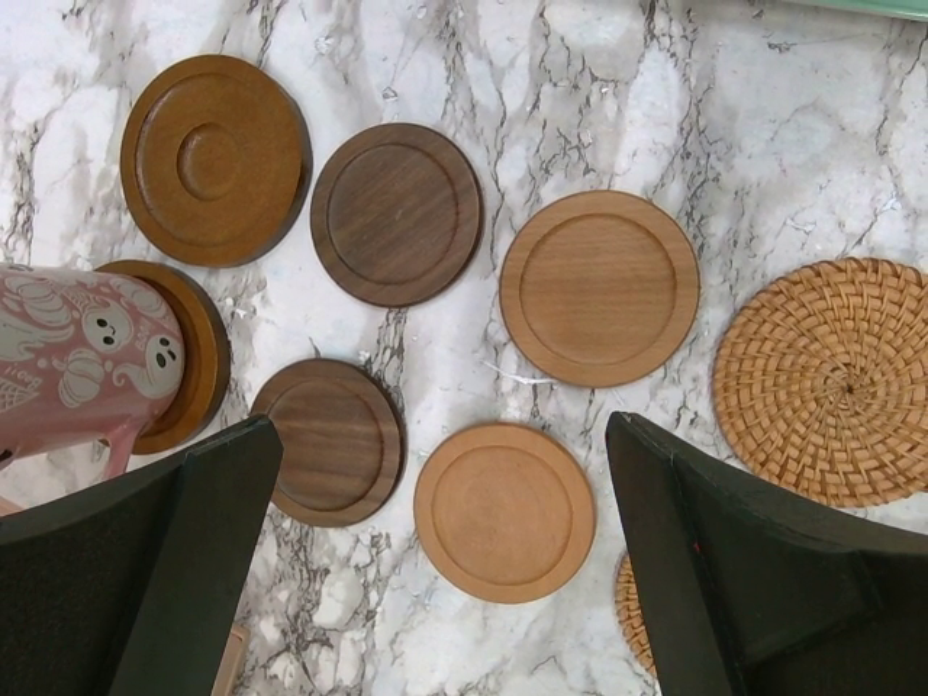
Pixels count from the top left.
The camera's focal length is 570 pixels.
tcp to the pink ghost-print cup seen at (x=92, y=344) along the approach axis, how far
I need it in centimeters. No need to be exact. 8 cm in the pointing direction.
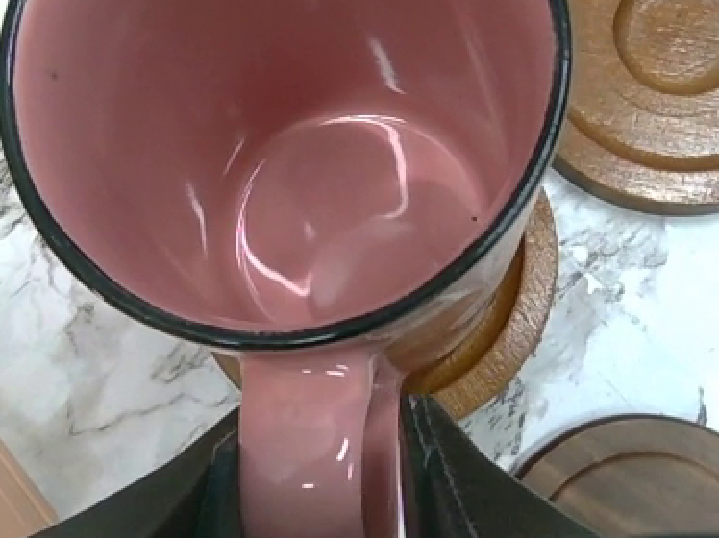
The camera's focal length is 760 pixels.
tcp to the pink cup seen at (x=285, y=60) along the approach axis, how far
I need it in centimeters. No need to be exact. 6 cm in the pointing direction.
